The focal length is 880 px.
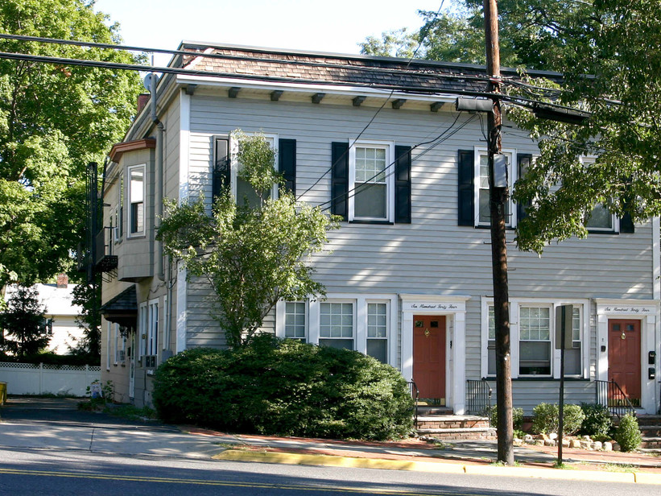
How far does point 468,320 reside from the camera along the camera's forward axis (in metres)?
20.2

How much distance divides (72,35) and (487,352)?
1836 centimetres

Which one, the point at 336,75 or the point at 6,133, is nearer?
the point at 336,75

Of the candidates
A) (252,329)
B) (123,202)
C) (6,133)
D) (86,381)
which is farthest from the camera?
(86,381)

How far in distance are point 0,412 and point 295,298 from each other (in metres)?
8.74

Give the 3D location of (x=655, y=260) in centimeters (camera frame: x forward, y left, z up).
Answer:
(2131, -811, -31)

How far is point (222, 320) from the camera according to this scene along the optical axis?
728 inches

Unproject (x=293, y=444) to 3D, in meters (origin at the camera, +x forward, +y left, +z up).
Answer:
(15.40, 0.64, -3.43)

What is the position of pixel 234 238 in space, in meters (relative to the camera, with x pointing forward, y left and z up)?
(17.40, 1.87, 0.18)

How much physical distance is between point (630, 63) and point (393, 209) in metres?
6.89

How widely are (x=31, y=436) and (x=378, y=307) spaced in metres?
8.04

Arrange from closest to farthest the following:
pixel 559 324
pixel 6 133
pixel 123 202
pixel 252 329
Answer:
pixel 559 324, pixel 252 329, pixel 123 202, pixel 6 133

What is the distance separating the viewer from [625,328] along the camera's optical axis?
2118 centimetres

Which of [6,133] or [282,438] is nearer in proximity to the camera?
[282,438]

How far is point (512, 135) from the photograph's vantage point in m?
20.6

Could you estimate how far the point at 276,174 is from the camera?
18739 millimetres

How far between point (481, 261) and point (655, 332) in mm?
4891

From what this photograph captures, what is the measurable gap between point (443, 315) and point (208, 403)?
6153 mm

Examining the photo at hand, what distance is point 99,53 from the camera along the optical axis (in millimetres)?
29941

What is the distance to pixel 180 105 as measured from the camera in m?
19.0

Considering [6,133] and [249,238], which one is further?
[6,133]

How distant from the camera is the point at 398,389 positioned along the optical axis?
17.6 m

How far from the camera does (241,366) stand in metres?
17.1
